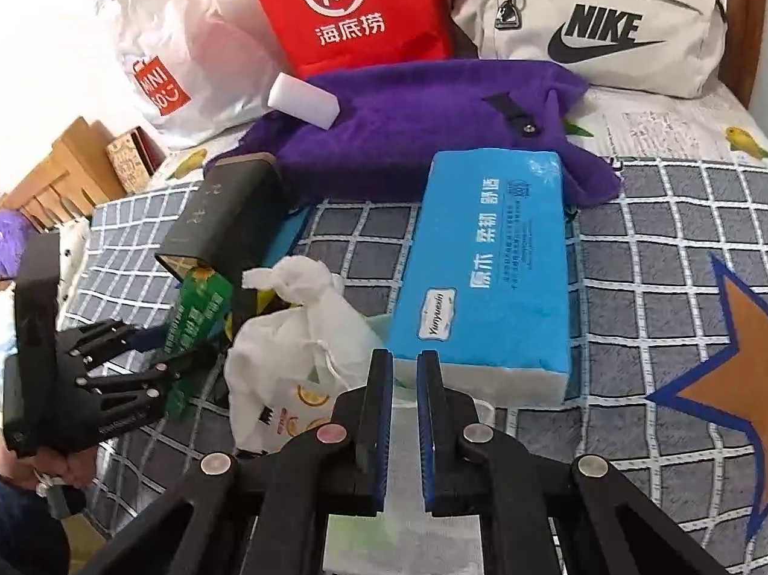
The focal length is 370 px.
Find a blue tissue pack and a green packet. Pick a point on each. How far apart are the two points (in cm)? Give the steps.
Blue tissue pack: pixel (481, 298), depth ≈ 17.3 cm
Green packet: pixel (200, 308), depth ≈ 24.4 cm
Offset across the image ≈ 18.8 cm
Depth offset = 24.4 − 17.3 = 7.1 cm
Straight-line distance = √(offset across the image² + depth offset²) = √(18.8² + 7.1²) = 20.1 cm
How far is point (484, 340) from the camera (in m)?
0.161
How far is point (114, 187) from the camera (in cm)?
79.6
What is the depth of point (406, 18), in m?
0.388
